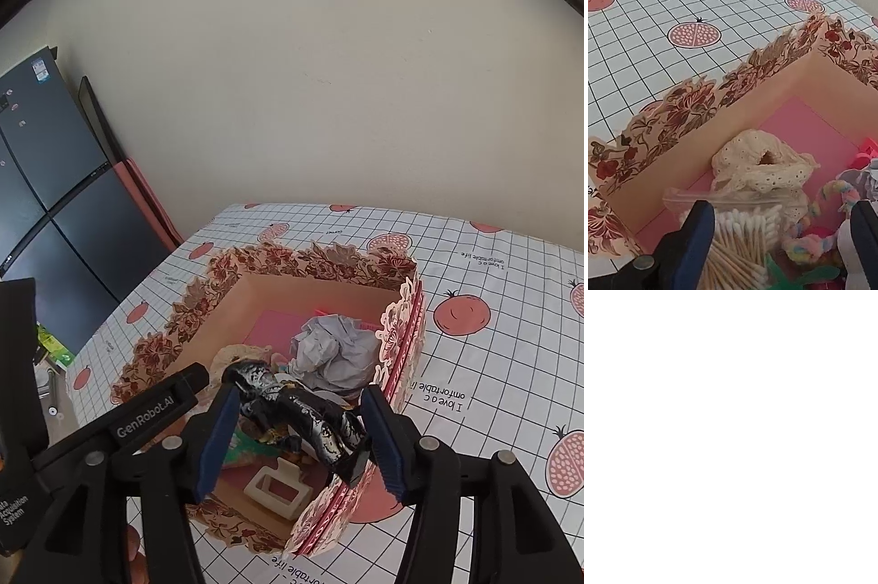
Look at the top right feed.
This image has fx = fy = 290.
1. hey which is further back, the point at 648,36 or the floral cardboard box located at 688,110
It's the point at 648,36.
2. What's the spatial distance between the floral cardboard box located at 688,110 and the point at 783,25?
roughly 29.5 centimeters
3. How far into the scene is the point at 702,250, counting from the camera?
Maybe 10.4 centimeters.
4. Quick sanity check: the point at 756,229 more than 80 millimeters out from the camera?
yep
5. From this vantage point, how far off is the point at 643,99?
Depth: 29.8 centimeters.
